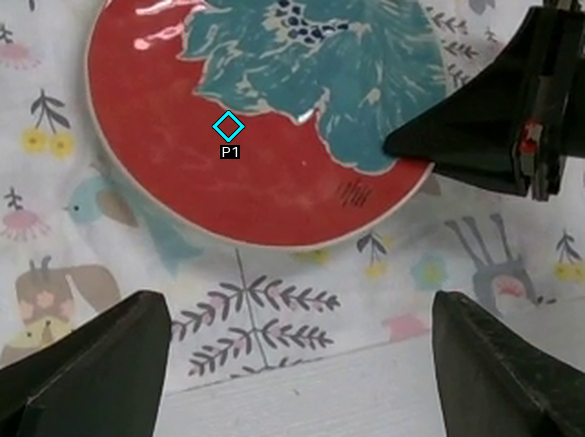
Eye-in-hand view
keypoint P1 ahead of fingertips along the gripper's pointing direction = 24 centimetres
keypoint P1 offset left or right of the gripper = 5 centimetres to the left
